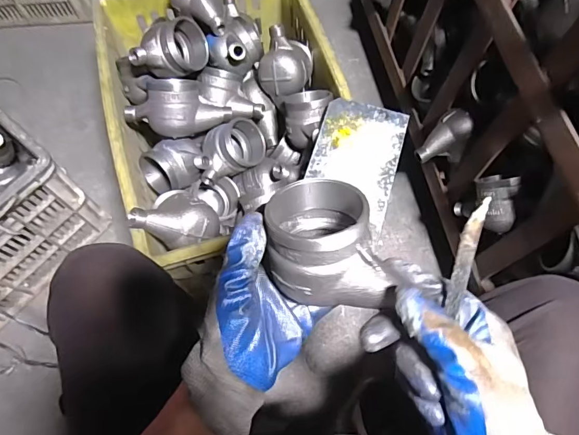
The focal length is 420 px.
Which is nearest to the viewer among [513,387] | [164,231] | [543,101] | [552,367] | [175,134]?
[513,387]

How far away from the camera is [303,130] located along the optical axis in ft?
2.165

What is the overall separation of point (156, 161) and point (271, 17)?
0.404m

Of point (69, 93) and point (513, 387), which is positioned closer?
point (513, 387)

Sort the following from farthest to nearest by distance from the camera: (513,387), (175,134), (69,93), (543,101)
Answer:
1. (69,93)
2. (175,134)
3. (543,101)
4. (513,387)

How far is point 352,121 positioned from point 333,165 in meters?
0.079

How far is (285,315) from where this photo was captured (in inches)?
13.27

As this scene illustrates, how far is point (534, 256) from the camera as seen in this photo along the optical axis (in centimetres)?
56.1

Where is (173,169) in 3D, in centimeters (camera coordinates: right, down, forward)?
(-18.1, -7.5, 64.8)

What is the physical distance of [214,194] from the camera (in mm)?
740

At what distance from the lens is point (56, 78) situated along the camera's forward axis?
1.035 meters

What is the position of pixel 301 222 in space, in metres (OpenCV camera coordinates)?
(0.010, 0.004, 0.366)

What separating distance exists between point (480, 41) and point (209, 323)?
548 mm

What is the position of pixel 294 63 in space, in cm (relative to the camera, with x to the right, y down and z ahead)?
(0.9, -25.4, 69.1)

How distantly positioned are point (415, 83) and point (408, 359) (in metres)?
0.662

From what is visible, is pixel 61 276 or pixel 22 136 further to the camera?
pixel 22 136

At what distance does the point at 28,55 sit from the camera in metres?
1.058

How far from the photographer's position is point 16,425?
0.749 metres

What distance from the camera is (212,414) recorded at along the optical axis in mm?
290

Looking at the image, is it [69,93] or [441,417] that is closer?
[441,417]

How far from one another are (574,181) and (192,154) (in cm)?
51.0

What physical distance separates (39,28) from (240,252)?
112.5cm

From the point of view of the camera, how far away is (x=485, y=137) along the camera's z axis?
0.619 meters
